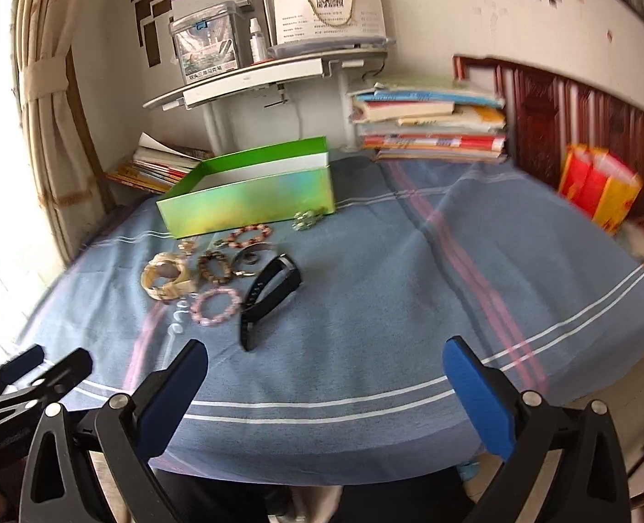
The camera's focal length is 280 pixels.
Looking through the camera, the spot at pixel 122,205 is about 24.3 in away.
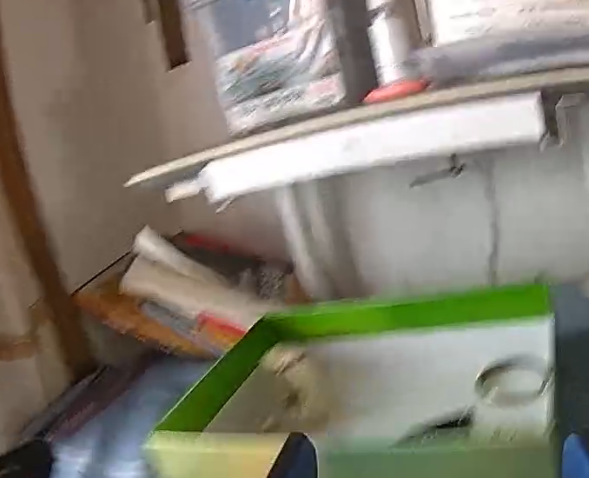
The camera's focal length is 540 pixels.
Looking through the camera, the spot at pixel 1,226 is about 22.5 in away.
